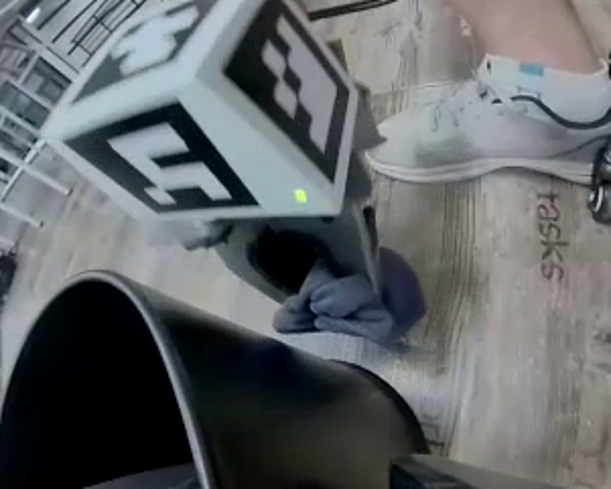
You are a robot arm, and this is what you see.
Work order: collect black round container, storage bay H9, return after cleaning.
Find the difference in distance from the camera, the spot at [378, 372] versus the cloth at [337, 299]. 4 inches
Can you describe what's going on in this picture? A white cube with black-and-white square markers sits above a bunched grey-blue cloth, over a wood-look floor. A large black, open-ended round container fills the lower left. On the right is part of someone's foot in a light-coloured sneaker, and there are white metal-looking frames in the upper left background.
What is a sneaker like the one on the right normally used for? It is worn on the foot for walking, sports or everyday comfort.
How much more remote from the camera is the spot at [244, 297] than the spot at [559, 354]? 8 inches
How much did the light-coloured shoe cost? The photo can't tell me what the shoe cost.
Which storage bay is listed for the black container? Bay H9
